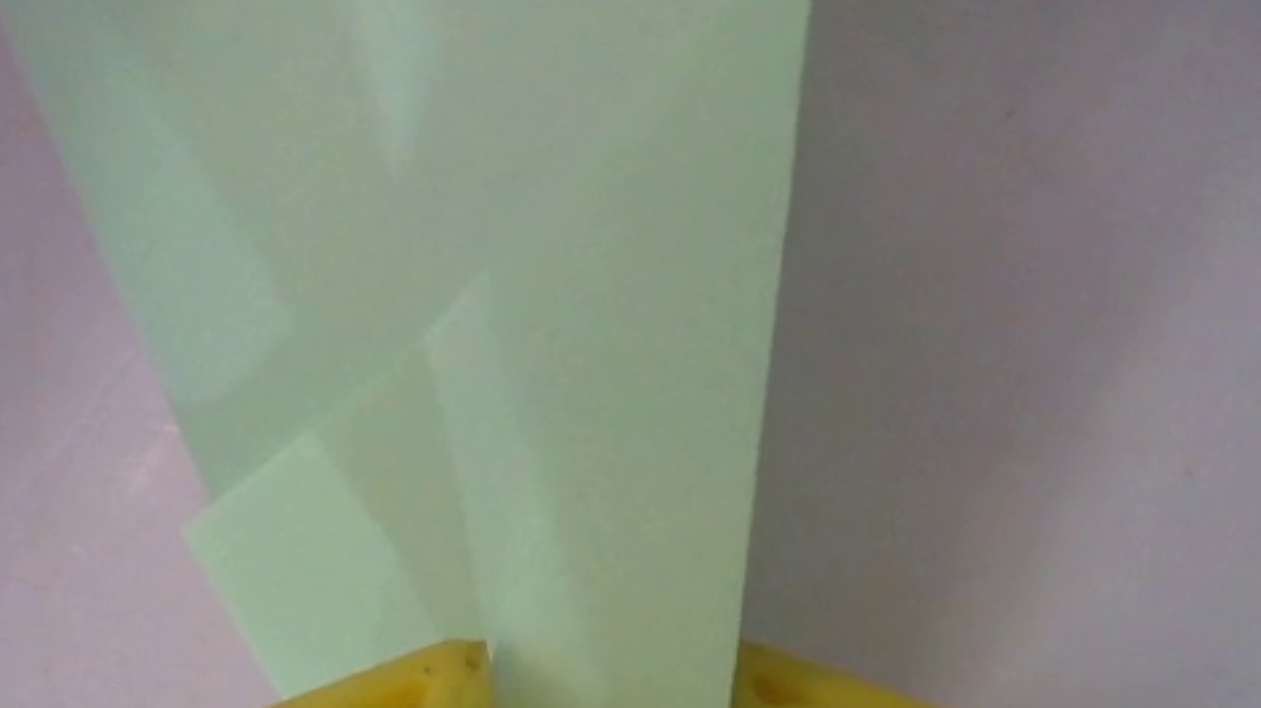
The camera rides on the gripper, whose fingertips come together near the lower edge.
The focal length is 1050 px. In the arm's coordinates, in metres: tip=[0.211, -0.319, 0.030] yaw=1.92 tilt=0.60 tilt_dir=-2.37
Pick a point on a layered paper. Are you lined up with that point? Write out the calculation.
Layered paper: pixel (520, 200)
Going straight down, the gripper lands at: (588, 694)
Gap right in the picture ~ -0.009 m
Gap up in the picture ~ 0.047 m
Picture right, in the arm's axes = (cos(yaw), sin(yaw)) = (cos(1.92), sin(1.92)) = (-0.342, 0.940)
Picture up, in the arm's axes = (-sin(yaw), cos(yaw)) = (-0.940, -0.342)
Move = gap right * picture right + gap up * picture up = -0.009 * (-0.342, 0.940) + 0.047 * (-0.940, -0.342) = (-0.041, -0.025) m
Target = tip + move = (0.211, -0.319) + (-0.041, -0.025) = (0.170, -0.344) m
Distance to move = sqrt((-0.041)**2 + (-0.025)**2) = 0.048 m
Lined up (within 0.02 m)? 0.048 >= 0.02, so no
